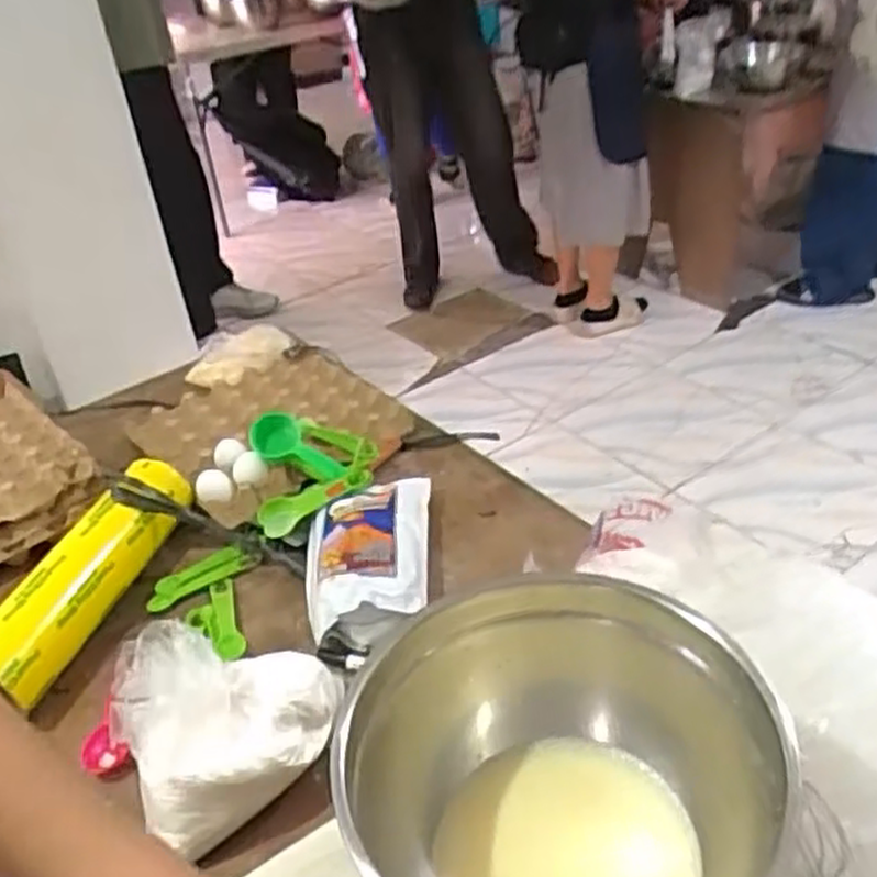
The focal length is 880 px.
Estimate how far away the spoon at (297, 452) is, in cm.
106.1
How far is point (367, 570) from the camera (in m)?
0.919
